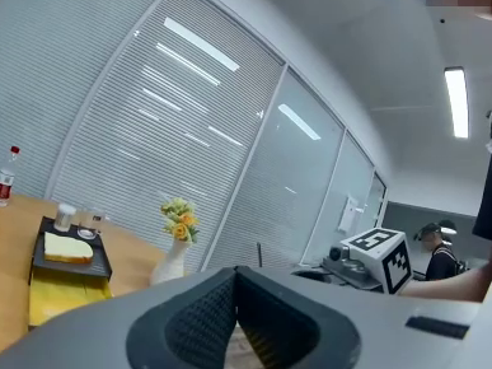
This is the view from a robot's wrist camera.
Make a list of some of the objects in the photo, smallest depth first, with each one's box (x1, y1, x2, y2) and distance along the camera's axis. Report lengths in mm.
- bread slice: [44, 233, 93, 263], 376 mm
- black tray: [33, 216, 112, 280], 441 mm
- white jar: [53, 204, 76, 232], 472 mm
- orange flower bouquet: [160, 197, 198, 243], 513 mm
- white vase: [151, 238, 191, 285], 552 mm

